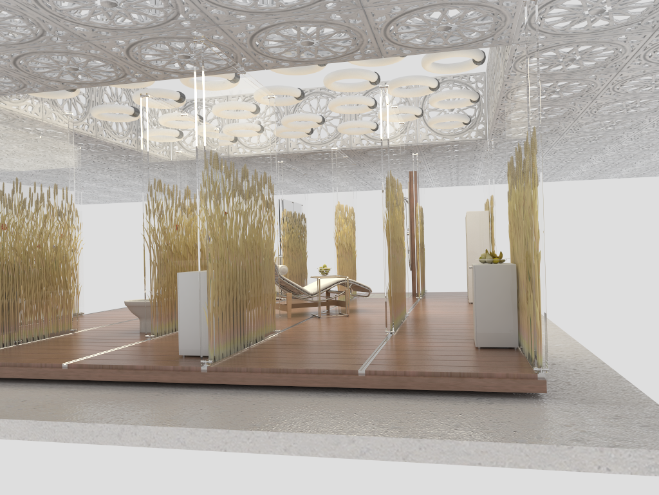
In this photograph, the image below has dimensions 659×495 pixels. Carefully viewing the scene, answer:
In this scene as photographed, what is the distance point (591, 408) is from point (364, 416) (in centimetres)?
144

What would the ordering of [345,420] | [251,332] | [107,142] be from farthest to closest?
[107,142], [251,332], [345,420]

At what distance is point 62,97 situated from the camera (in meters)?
7.55

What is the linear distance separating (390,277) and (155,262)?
2.52 metres

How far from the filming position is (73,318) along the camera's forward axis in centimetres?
669

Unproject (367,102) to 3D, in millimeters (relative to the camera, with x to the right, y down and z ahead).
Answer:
(553, -2087, 8245)

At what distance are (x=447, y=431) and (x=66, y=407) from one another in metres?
2.62

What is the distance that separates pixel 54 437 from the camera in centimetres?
365

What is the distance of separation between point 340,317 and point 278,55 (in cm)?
355

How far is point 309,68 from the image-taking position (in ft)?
22.0

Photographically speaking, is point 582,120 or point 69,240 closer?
point 69,240

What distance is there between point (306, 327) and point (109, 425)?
336 centimetres

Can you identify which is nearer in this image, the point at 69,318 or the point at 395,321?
the point at 395,321

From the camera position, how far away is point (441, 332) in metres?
5.98

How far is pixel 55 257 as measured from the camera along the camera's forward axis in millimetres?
6419

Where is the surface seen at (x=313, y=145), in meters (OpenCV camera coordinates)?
(-0.30, -1.93, 10.87)

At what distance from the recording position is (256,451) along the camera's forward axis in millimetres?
3342

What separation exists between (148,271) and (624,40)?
5283 mm

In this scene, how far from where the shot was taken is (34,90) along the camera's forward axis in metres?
6.50

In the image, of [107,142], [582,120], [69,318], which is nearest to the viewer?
[69,318]

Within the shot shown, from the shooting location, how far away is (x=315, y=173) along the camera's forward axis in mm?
13724

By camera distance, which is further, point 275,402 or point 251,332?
point 251,332

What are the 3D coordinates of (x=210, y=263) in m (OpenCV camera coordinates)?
(-0.94, 0.13, 4.54)
